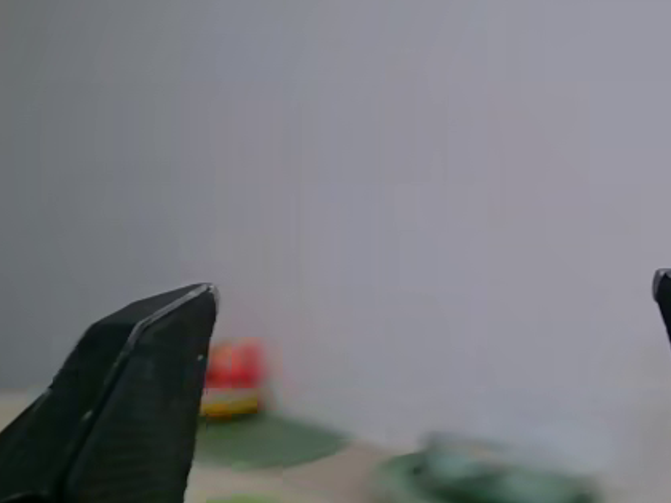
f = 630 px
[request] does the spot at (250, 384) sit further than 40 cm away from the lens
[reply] yes
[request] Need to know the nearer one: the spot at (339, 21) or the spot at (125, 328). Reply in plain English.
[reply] Looks like the spot at (125, 328).
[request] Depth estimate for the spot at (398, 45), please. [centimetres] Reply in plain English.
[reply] Close to 76.2 cm.
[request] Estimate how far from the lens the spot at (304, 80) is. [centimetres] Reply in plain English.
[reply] 81.5 cm, roughly.
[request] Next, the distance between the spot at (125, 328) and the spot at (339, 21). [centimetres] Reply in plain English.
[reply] 78.2 cm or so.
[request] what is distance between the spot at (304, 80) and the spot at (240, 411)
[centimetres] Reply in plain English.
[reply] They're about 42.0 cm apart.
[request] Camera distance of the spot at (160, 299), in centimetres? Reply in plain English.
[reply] Roughly 8.8 cm.
